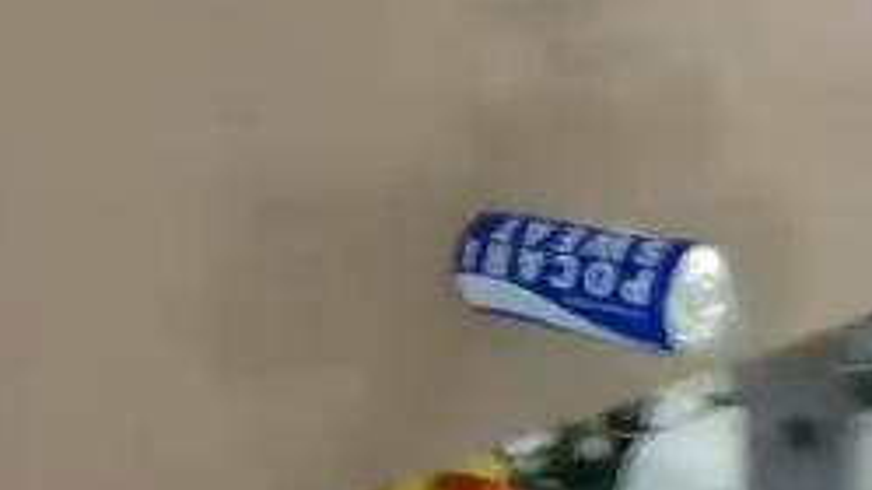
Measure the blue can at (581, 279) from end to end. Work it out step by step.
Actual span: about 13.6 cm
Opposite edges: (461, 260), (734, 305)
Apparent span = sqrt((734 - 461)^2 + (305 - 260)^2) = 277 px
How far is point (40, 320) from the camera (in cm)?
48.8
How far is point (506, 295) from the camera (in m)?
0.608
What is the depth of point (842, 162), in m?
0.831
